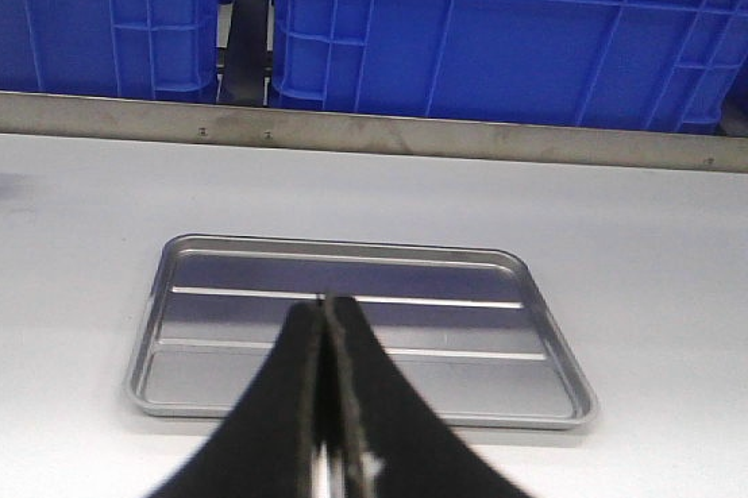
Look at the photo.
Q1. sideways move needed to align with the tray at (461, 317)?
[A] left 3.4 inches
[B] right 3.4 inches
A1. [B]

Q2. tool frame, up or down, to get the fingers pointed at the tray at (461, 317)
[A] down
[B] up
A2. [A]

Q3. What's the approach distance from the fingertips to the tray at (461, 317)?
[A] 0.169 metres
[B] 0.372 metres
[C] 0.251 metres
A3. [C]

